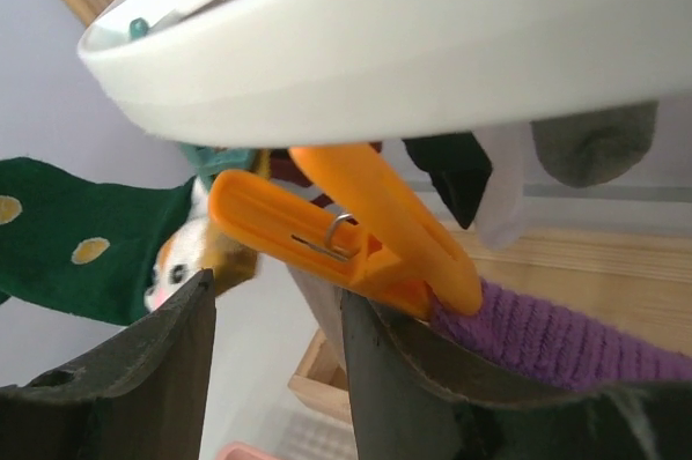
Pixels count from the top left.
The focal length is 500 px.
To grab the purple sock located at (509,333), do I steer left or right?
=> right
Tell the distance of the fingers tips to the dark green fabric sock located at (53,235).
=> 12.0 cm
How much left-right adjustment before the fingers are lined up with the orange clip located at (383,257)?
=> right 2.3 cm
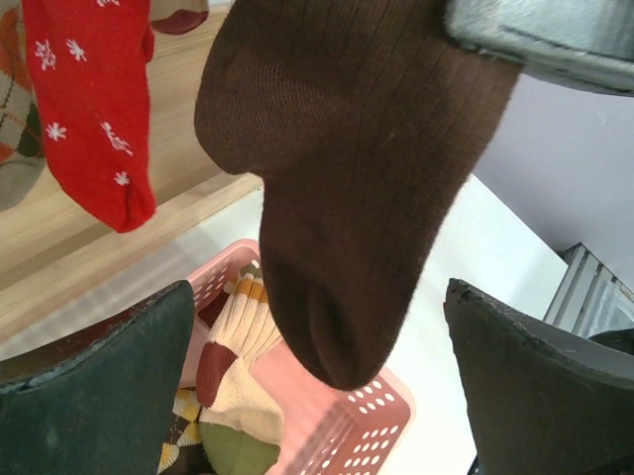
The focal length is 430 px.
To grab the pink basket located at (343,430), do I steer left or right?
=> right
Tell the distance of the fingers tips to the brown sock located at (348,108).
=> 6.3 cm
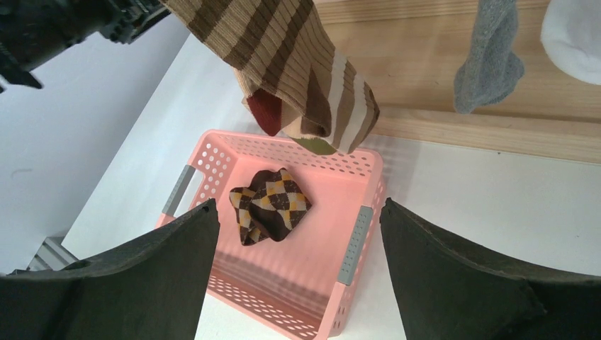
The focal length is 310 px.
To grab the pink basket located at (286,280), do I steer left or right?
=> left
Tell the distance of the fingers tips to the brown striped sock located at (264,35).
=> 9.7 cm
